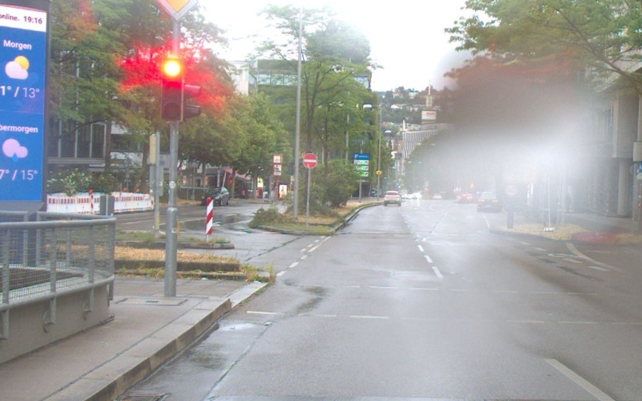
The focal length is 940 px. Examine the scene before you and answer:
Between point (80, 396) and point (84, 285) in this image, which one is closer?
point (80, 396)

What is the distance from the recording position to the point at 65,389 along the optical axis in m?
7.01

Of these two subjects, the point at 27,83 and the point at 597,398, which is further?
the point at 27,83

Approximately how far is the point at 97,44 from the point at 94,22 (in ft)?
14.4

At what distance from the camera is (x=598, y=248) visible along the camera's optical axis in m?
30.8

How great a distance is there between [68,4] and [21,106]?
38.3 meters

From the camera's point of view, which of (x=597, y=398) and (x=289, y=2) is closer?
(x=597, y=398)

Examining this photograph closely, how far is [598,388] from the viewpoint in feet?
25.6

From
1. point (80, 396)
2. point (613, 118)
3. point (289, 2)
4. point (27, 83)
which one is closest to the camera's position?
point (80, 396)

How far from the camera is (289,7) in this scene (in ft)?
155

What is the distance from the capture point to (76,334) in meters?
9.41

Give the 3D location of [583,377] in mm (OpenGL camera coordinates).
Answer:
(2337, -1510, -8195)

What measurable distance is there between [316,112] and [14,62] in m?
40.1

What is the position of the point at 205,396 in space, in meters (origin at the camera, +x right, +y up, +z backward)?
(-0.92, -1.50, -7.62)

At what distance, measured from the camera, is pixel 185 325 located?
10.2 meters

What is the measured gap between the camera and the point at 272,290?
50.9 ft

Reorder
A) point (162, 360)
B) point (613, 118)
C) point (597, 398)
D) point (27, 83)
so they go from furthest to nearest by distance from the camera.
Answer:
point (613, 118) > point (27, 83) > point (162, 360) > point (597, 398)

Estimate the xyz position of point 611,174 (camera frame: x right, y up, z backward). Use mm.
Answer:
(22829, 1935, -71910)

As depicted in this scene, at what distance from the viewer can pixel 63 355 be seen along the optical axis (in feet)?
27.3

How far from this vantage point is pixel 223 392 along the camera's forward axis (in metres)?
7.61

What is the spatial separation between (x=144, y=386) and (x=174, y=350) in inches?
52.1

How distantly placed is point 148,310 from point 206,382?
3548mm

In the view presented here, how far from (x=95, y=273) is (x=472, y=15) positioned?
36670mm
